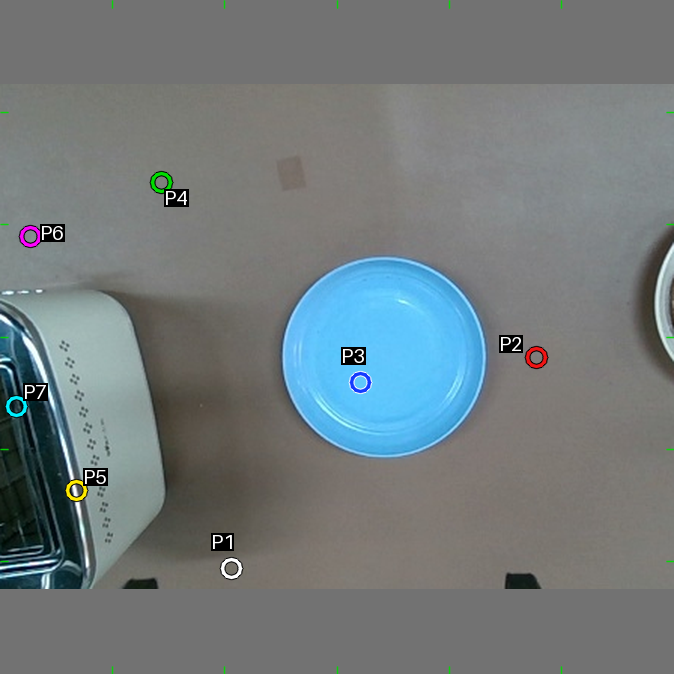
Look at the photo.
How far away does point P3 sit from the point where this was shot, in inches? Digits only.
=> 23.2
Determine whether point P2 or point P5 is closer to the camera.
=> point P5
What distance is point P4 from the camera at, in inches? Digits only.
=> 23.2
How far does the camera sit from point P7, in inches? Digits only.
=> 16.9
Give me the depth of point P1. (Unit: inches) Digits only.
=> 24.8
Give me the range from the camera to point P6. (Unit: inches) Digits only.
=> 23.7
